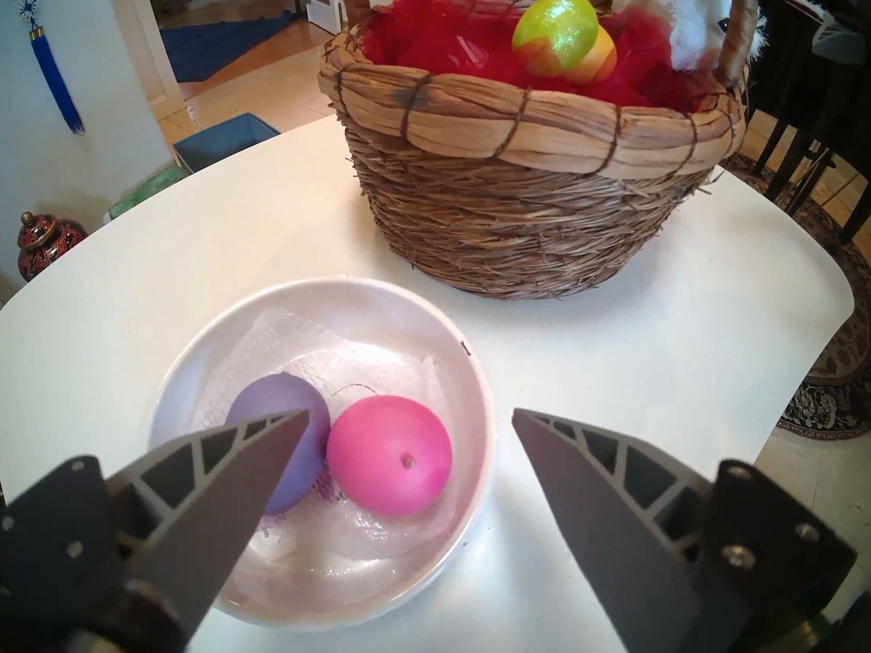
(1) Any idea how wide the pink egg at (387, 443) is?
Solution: About 1.7in.
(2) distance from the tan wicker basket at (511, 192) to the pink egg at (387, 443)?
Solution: About 4.5in.
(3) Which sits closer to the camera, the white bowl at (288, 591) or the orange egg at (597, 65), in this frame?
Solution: The white bowl.
